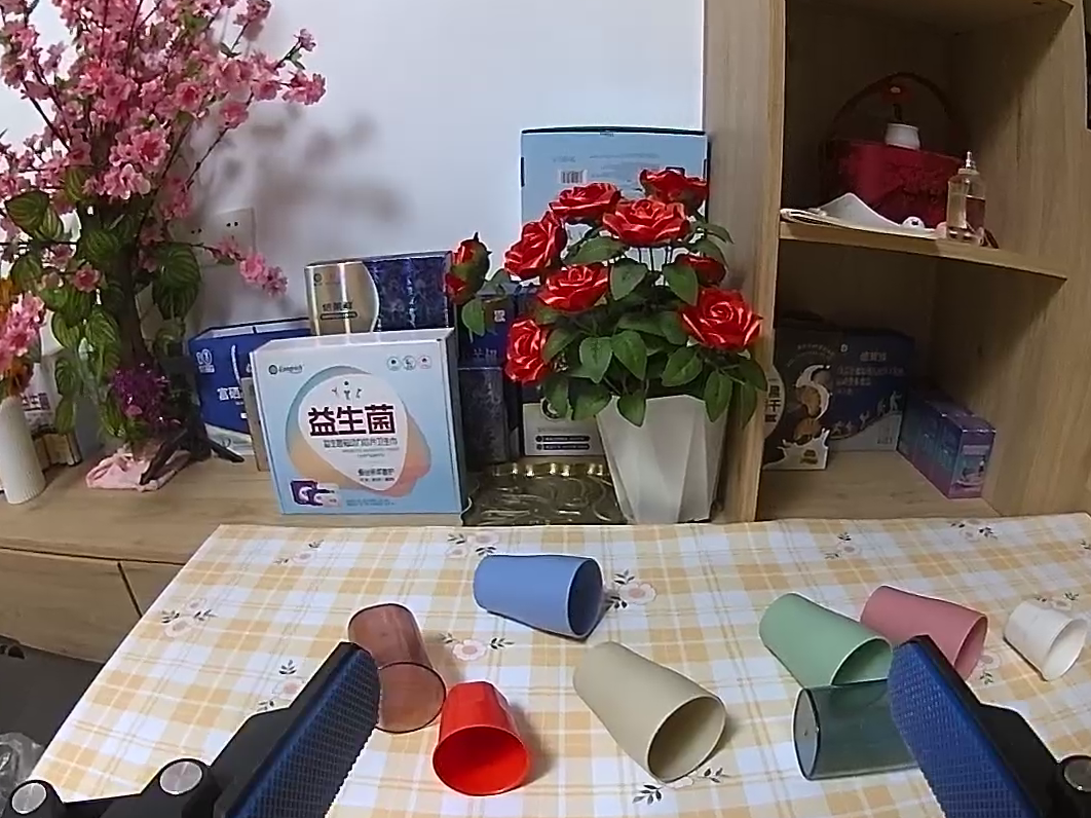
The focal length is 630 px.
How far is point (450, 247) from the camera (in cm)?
94.3
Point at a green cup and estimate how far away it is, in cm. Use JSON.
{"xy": [826, 638], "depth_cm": 45.8}
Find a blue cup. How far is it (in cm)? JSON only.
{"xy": [538, 592], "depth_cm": 52.7}
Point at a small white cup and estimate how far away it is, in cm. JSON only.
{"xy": [1047, 638], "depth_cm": 45.9}
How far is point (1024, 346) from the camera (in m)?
0.751
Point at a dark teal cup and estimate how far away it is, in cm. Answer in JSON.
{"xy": [847, 731], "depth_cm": 37.7}
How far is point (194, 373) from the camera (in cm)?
89.4
